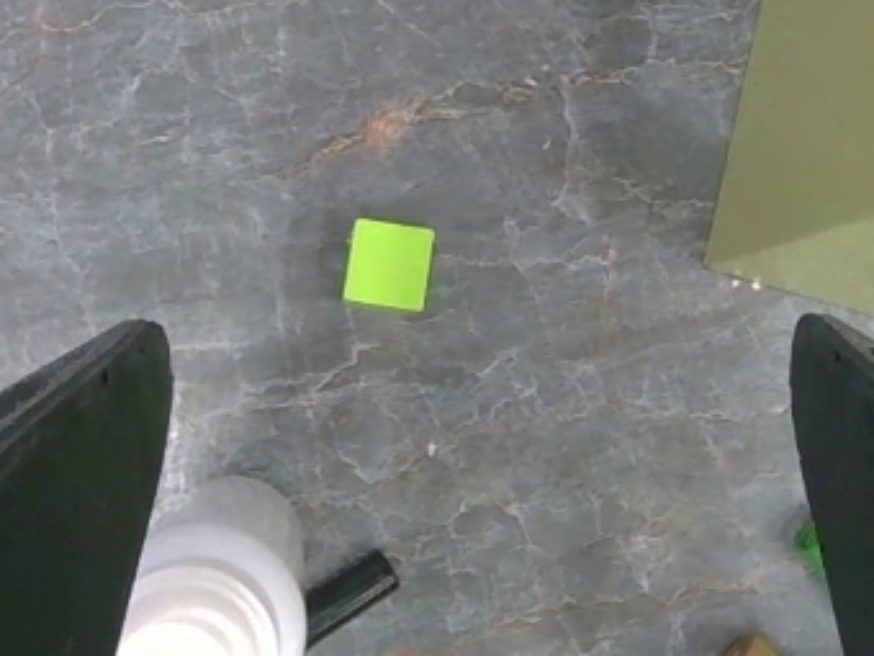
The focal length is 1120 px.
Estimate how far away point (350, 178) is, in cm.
36.0
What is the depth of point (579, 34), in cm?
38.0
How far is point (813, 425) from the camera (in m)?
0.14
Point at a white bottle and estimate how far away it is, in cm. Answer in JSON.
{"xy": [212, 646], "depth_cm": 19.4}
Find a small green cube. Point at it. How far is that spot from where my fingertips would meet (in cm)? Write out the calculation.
Where the fingertips would meet: pixel (476, 346), depth ~ 14.9 cm
Small green cube: pixel (394, 248), depth ~ 33.4 cm
Ahead = object depth - fingertip depth = 33.4 - 14.9 = 18.5 cm
Right of the fingertips ~ -2.7 cm
Down from the fingertips ~ -0.6 cm
Total distance = sqrt(ahead**2 + right**2 + down**2) = sqrt(18.5**2 + (-2.7)**2 + (-0.6)**2) = 18.7 cm
